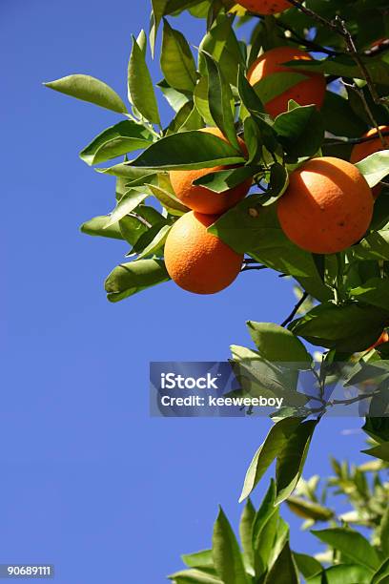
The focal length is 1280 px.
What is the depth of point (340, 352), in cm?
114.0
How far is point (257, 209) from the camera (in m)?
0.98
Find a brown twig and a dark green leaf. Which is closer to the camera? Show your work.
Brown twig: pixel (296, 309), depth ≈ 120.0 cm
Dark green leaf: pixel (188, 153), depth ≈ 94.6 cm
Depths: 94.6 < 120.0
Closer to the camera: dark green leaf
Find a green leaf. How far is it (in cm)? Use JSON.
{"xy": [268, 242], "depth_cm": 101.9}
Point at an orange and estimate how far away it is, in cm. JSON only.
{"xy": [326, 206], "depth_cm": 92.5}
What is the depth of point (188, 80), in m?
1.18
